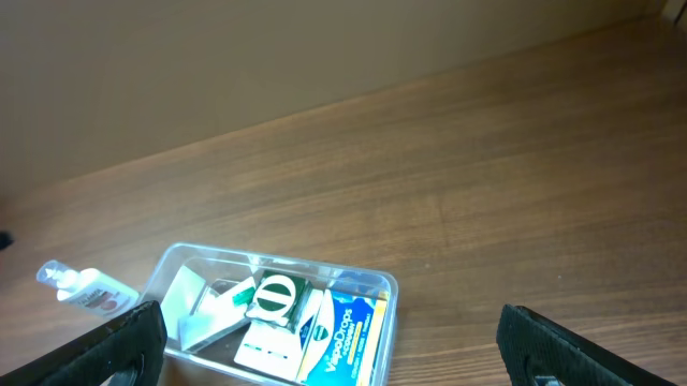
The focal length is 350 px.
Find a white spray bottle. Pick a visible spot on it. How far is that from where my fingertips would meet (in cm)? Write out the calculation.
Where the fingertips would meet: at (339, 319), depth ~ 9.5 cm
White spray bottle: at (89, 290), depth ~ 48.2 cm
Ahead = object depth - fingertip depth = 48.2 - 9.5 = 38.7 cm
Right of the fingertips ~ -35.0 cm
Down from the fingertips ~ 10.3 cm
Distance = sqrt(ahead**2 + right**2 + down**2) = sqrt(38.7**2 + (-35.0)**2 + 10.3**2) = 53.2 cm
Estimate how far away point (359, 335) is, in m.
0.397
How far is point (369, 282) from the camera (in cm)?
39.6
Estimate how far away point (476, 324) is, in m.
0.405
